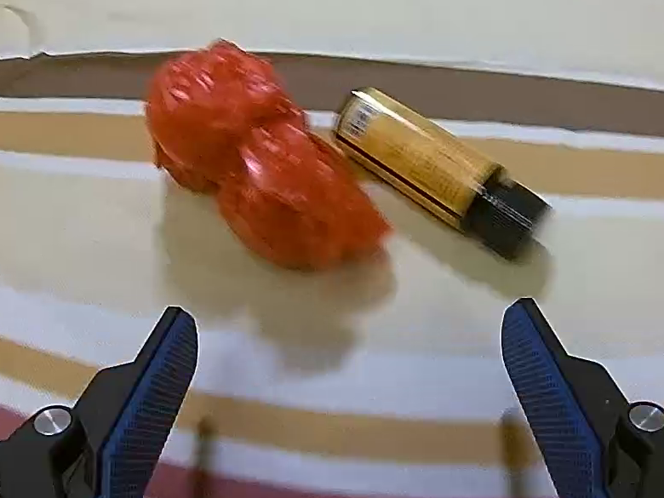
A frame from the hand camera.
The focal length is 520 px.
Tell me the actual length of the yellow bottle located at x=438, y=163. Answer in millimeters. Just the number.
72
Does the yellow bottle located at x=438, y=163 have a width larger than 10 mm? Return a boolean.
True
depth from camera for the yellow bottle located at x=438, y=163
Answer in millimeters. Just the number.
153
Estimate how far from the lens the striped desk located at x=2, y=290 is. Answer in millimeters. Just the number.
145
